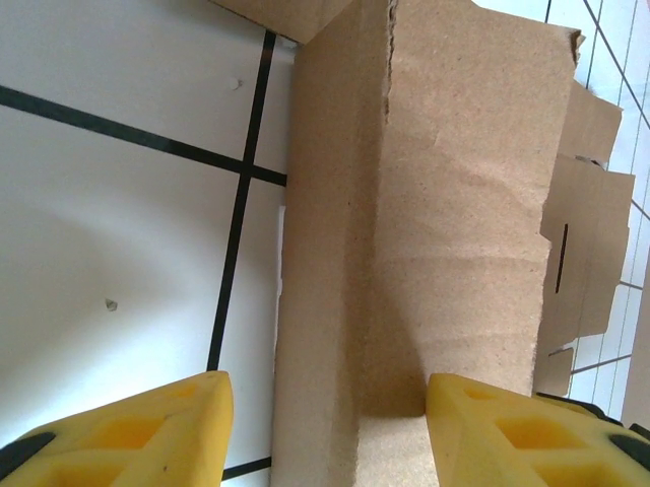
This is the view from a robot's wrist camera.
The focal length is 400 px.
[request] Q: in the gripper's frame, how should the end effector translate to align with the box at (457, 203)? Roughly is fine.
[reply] 3 cm to the right, then 4 cm up
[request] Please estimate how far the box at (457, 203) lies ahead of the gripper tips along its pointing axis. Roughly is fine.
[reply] 3 cm
